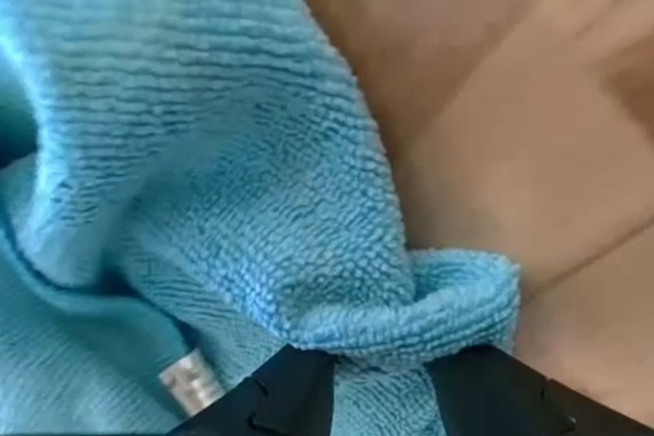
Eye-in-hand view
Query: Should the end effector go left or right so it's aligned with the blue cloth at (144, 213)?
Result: left
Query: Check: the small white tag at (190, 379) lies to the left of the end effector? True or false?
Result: True
